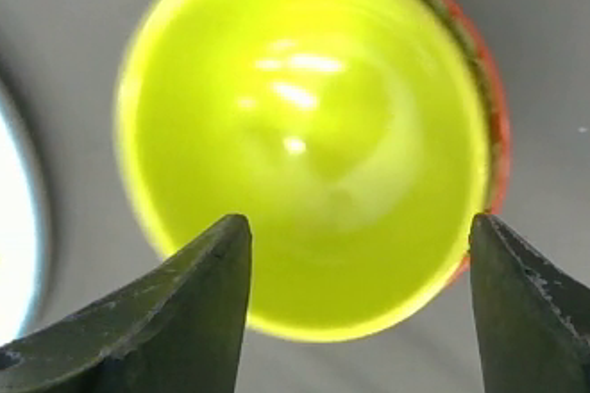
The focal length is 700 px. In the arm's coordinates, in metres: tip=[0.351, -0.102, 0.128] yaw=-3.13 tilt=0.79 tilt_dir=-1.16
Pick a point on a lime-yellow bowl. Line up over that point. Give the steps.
Lime-yellow bowl: at (308, 91)
Spot straight below the gripper: (442, 170)
Error right in the image ≈ -0.049 m
Error up in the image ≈ 0.021 m
Image right, in the arm's axes = (cos(yaw), sin(yaw)) = (cos(-3.13), sin(-3.13)) = (-1.000, -0.012)
Image up, in the arm's axes = (-sin(yaw), cos(yaw)) = (0.012, -1.000)
Move = error right * image right + error up * image up = -0.049 * (-1.000, -0.012) + 0.021 * (0.012, -1.000) = (0.049, -0.020) m
New position = tip + move = (0.351, -0.102) + (0.049, -0.020) = (0.400, -0.122) m
Distance to move = sqrt(0.049^2 + (-0.020)^2) = 0.053 m
Lined up to begin with (within 0.02 m)? 0.053 >= 0.02, so no
